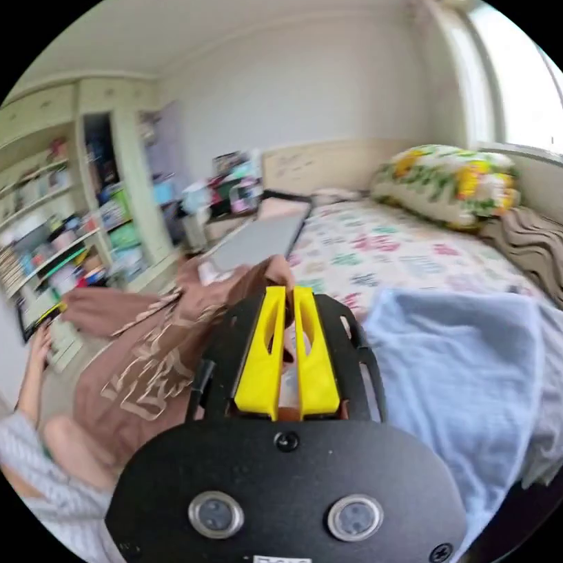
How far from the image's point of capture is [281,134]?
77.85 inches

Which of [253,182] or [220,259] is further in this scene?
[253,182]

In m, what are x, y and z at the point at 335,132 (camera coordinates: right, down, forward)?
(0.606, -1.706, 1.801)

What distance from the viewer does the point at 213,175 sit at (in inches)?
96.04

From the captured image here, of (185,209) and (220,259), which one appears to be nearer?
(220,259)

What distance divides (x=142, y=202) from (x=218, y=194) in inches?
44.31

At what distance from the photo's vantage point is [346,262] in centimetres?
72.3

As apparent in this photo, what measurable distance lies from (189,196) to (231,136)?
3.279 ft

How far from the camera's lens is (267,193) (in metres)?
1.721

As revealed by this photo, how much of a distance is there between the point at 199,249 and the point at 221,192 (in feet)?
2.646

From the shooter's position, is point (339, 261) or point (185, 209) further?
point (185, 209)

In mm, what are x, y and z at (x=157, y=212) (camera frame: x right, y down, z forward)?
(-1820, -1020, 2428)

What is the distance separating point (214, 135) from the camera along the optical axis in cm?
214.9

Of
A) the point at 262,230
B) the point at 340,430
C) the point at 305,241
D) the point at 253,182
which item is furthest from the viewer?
the point at 253,182

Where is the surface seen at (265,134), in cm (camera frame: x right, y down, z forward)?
(-20.7, -182.4, 201.5)

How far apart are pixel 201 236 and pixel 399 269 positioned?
2.352 meters

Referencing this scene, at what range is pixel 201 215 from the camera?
7.328ft

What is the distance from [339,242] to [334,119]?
1.870 metres

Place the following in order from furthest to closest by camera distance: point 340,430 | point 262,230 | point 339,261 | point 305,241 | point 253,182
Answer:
1. point 253,182
2. point 262,230
3. point 305,241
4. point 339,261
5. point 340,430

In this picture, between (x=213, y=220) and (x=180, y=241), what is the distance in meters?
1.352

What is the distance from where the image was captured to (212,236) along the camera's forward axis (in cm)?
227.0

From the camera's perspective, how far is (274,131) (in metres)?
1.973

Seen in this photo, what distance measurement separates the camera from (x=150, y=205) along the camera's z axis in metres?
2.292
